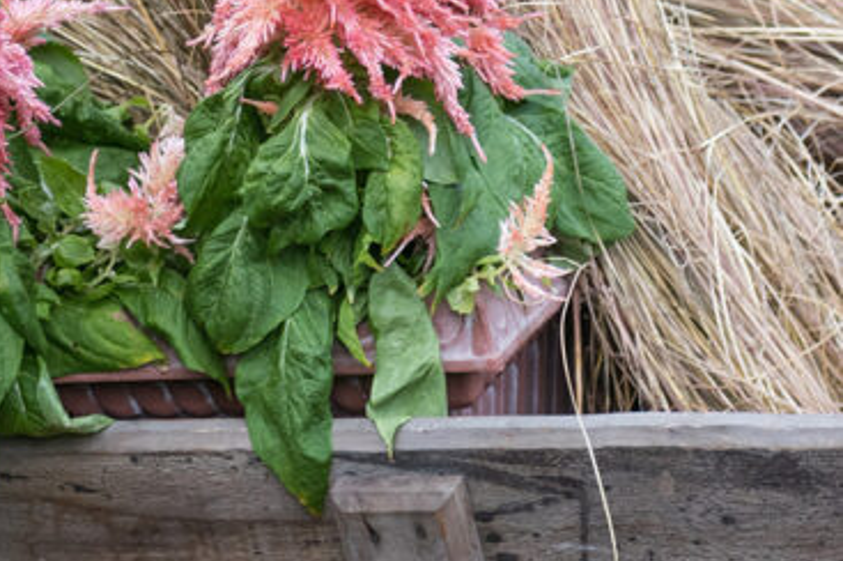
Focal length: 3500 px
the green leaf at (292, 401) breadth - 0.04 m
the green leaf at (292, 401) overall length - 0.10 m
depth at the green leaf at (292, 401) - 1.64 m
